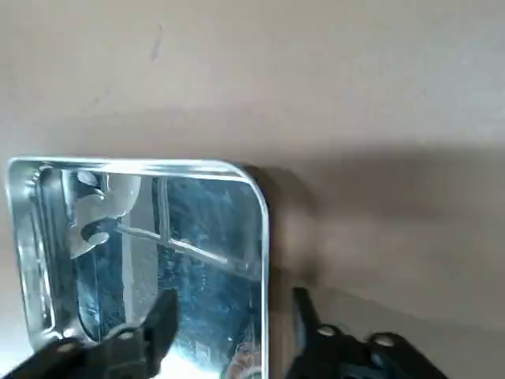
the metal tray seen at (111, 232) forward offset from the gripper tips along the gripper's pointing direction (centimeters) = 8.7
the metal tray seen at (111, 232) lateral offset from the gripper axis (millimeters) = 104 to the left
